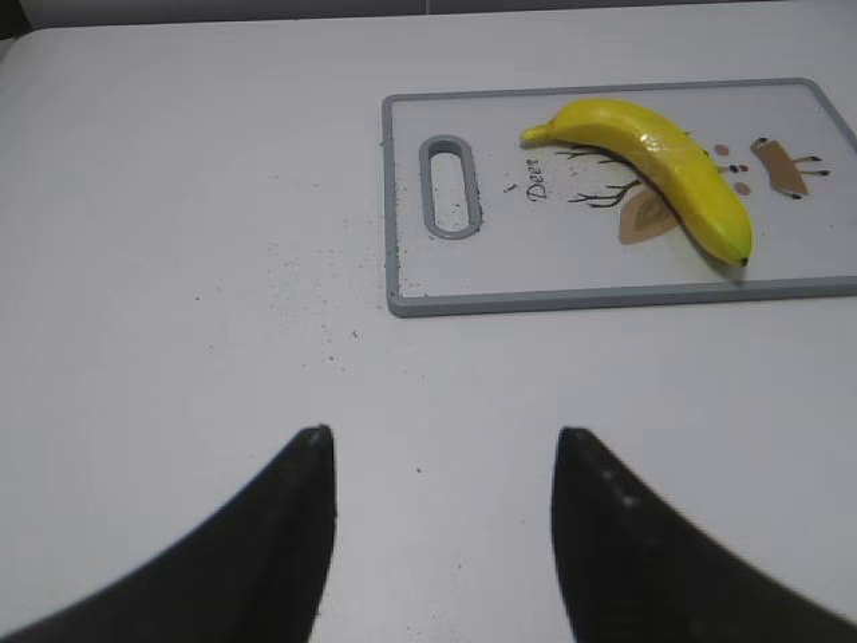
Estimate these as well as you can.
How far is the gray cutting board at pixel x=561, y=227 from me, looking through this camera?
44.9 centimetres, roughly.
